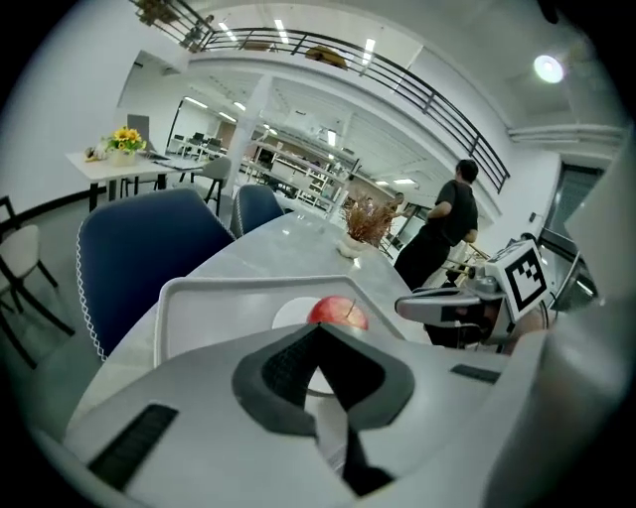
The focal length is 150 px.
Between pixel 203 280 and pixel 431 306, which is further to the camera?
pixel 203 280

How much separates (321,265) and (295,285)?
0.169 meters

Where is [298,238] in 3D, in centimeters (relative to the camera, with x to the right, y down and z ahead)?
(-6.8, -4.7, 54.1)

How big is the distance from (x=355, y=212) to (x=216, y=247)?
46.2 centimetres

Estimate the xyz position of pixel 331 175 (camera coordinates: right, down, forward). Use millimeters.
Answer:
(230, -1249, 2286)

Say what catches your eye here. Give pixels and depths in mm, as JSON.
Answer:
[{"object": "apple", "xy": [338, 312], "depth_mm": 172}, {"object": "plate", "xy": [286, 316], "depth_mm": 225}]

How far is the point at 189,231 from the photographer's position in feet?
0.935

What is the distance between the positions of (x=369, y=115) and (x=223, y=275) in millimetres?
2996

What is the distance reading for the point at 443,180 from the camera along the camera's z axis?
8.590 ft

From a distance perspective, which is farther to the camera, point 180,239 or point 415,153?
point 415,153

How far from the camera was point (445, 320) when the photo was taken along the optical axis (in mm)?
131

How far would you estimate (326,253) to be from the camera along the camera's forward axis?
21.21 inches

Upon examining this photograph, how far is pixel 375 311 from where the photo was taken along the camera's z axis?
32.5 cm

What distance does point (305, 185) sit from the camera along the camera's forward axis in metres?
2.428

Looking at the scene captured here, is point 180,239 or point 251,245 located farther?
point 251,245

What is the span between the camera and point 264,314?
0.694 ft

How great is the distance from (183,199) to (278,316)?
32.9cm

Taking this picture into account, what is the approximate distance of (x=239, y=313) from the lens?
0.629 ft
